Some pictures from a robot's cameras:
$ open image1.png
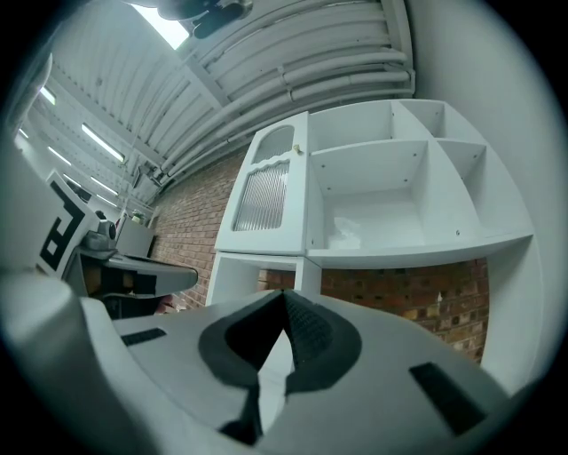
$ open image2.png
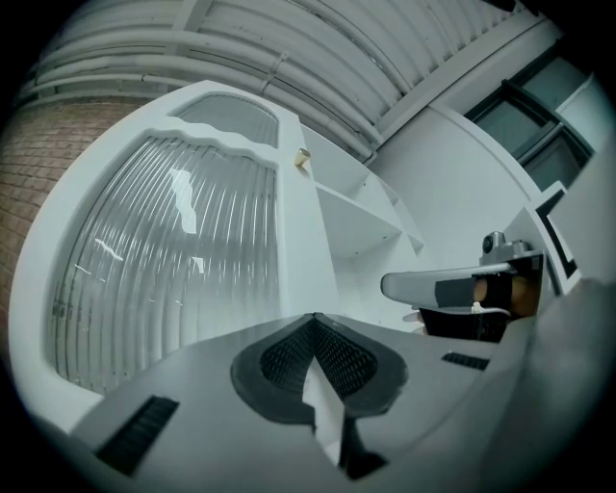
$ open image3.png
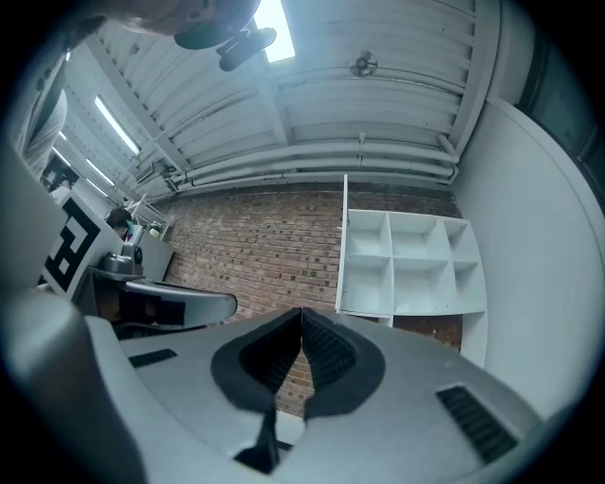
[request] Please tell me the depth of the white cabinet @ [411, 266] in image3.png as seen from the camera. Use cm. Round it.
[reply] 80cm
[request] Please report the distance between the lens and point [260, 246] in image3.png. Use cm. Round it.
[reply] 131cm
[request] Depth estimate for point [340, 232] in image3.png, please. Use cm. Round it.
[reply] 121cm
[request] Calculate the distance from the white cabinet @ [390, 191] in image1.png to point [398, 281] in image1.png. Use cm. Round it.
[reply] 35cm
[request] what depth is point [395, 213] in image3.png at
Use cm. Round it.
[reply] 84cm
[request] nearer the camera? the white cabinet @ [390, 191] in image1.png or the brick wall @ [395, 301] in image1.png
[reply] the brick wall
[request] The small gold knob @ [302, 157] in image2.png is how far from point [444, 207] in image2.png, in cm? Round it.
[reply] 106cm
